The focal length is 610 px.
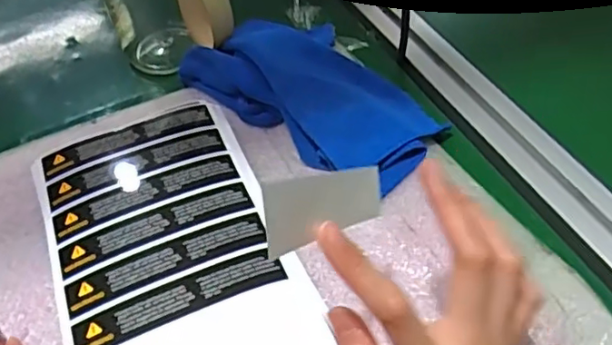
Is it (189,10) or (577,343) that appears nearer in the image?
(577,343)

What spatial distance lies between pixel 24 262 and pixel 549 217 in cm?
33.9

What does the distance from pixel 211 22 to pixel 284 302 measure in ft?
0.785

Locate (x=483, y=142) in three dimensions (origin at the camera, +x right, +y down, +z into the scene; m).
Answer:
(0.128, -0.022, 0.443)

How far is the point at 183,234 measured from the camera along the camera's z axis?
1.198ft

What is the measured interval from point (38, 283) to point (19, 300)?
1.5 cm

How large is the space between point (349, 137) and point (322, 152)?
21 mm

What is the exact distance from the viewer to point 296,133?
0.429 m

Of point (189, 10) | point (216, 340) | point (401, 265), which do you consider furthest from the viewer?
point (189, 10)

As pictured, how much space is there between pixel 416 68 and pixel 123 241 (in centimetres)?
26.5

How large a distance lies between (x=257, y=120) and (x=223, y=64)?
0.048m

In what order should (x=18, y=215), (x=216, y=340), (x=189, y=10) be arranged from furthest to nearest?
(x=189, y=10) → (x=18, y=215) → (x=216, y=340)

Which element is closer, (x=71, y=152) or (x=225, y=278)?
(x=225, y=278)

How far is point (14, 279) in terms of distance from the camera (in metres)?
0.385

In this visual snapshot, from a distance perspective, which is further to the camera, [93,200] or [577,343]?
[93,200]

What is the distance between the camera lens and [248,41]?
46.8 cm

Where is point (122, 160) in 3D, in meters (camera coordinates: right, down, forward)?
(-0.123, -0.008, 0.410)

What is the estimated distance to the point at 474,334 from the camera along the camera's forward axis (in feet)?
0.846

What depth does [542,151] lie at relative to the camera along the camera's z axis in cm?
43.2

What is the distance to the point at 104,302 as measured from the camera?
342 mm

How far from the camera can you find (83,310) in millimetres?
342

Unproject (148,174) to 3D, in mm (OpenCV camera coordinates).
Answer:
(-102, 1, 400)

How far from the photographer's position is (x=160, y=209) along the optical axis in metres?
0.379
